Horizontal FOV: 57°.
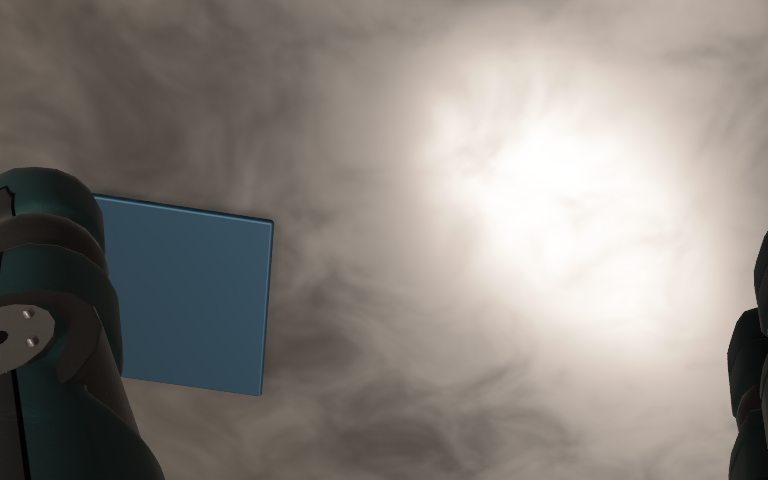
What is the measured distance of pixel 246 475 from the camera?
48.3cm

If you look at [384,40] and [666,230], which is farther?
[666,230]

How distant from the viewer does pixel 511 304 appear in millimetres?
387

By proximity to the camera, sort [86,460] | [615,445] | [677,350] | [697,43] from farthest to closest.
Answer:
[615,445], [677,350], [697,43], [86,460]

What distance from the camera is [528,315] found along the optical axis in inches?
15.38

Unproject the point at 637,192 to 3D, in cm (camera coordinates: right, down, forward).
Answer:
(12.3, -2.3, 34.4)

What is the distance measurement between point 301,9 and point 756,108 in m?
0.21

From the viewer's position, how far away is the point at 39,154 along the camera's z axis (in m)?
0.35

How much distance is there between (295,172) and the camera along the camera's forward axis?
0.35 meters

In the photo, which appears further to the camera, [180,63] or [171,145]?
[171,145]

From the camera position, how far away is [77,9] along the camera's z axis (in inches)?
12.04

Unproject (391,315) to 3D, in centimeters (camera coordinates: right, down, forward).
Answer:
(0.4, 4.2, 39.6)

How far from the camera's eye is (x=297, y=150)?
340 millimetres

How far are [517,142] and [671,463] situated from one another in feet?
0.84

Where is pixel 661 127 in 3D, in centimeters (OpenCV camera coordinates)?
(12.7, -5.1, 32.4)

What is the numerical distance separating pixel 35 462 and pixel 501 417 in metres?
0.37

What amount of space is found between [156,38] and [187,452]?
282mm

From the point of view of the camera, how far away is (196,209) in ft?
1.18

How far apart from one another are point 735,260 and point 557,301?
9.2cm

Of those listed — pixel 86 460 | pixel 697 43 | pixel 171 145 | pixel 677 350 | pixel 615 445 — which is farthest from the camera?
pixel 615 445

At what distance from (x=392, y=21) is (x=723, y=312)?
237 mm

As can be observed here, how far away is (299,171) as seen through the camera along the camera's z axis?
0.35m
